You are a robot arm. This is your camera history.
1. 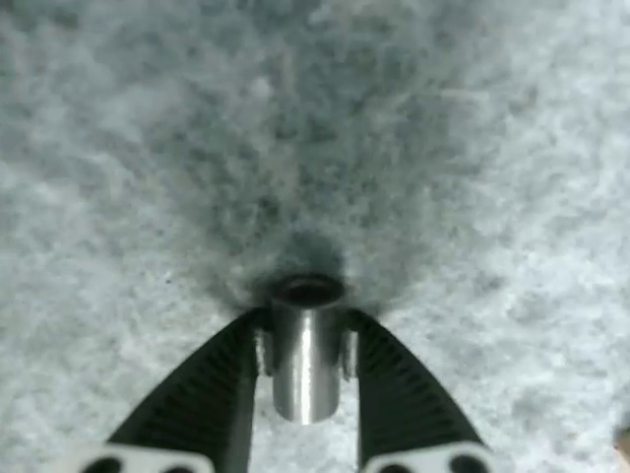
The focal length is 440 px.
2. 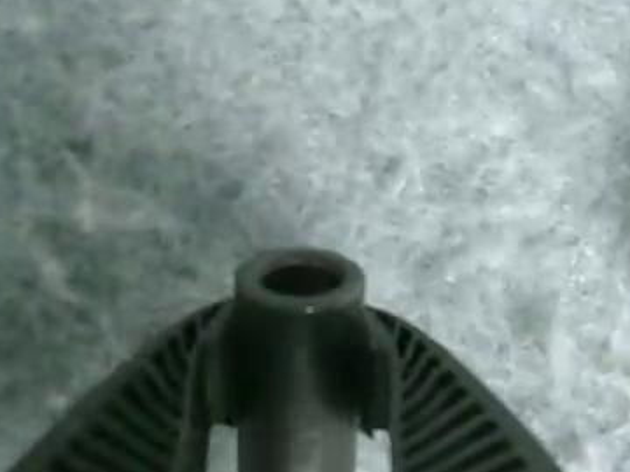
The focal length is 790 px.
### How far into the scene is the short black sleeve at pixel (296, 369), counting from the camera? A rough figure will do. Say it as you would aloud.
eleven centimetres

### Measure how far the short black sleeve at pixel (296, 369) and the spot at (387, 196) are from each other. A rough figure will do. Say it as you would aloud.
six centimetres

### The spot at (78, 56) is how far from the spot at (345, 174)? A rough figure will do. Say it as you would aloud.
six centimetres

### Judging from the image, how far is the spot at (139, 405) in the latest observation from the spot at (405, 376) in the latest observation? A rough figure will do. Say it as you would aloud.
four centimetres

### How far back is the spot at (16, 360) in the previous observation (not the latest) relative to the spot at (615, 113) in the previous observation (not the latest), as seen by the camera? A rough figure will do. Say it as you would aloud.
two centimetres

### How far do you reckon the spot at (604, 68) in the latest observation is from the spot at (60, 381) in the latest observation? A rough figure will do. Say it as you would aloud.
fourteen centimetres

